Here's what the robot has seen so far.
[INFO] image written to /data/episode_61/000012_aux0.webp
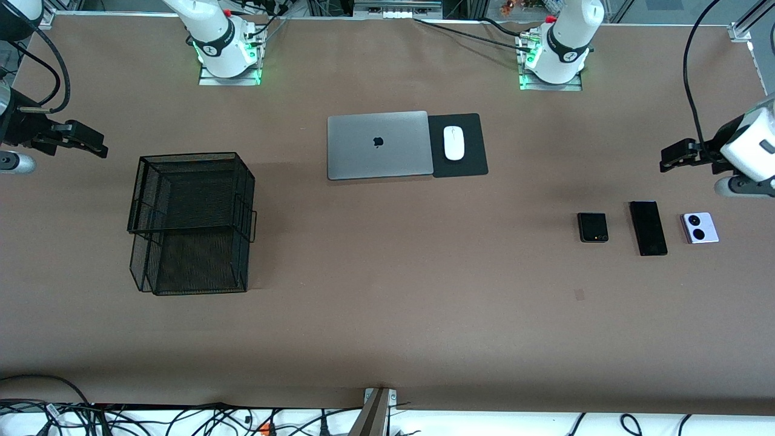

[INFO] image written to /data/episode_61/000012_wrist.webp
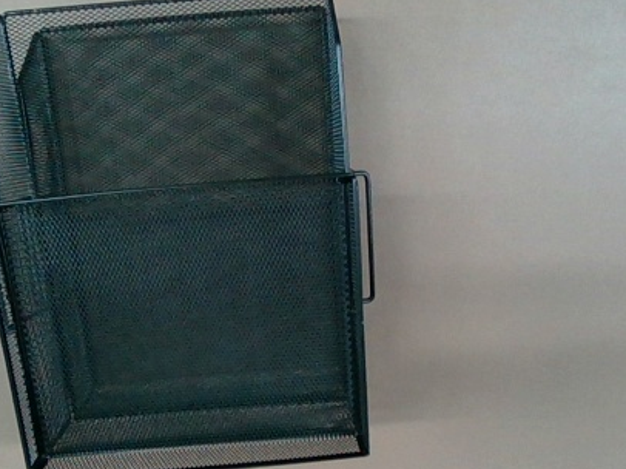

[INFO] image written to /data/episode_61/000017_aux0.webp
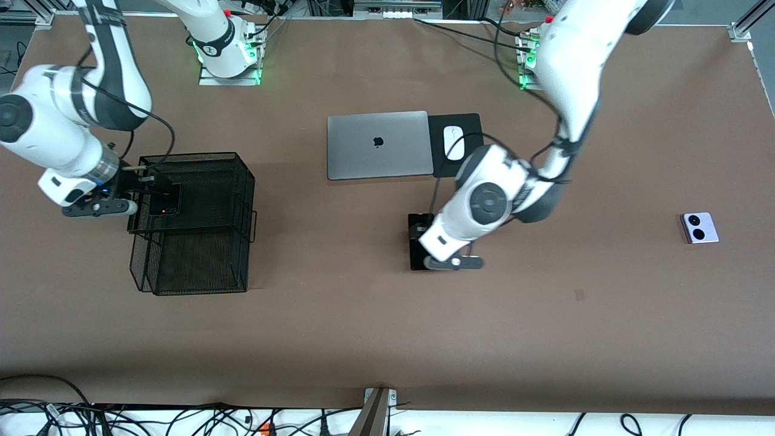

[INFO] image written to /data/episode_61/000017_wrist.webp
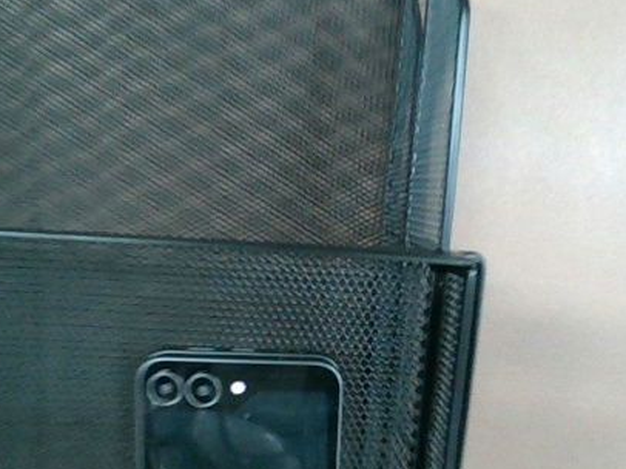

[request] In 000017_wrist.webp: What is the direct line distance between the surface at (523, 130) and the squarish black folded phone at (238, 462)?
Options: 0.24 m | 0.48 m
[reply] 0.24 m
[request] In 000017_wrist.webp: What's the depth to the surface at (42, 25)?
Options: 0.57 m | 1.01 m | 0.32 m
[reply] 0.32 m
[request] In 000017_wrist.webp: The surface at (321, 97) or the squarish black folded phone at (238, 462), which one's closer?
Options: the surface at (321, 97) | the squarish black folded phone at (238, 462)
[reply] the squarish black folded phone at (238, 462)
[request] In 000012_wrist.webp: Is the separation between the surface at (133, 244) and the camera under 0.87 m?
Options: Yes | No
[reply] Yes
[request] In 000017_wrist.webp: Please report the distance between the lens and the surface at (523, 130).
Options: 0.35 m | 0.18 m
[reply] 0.35 m
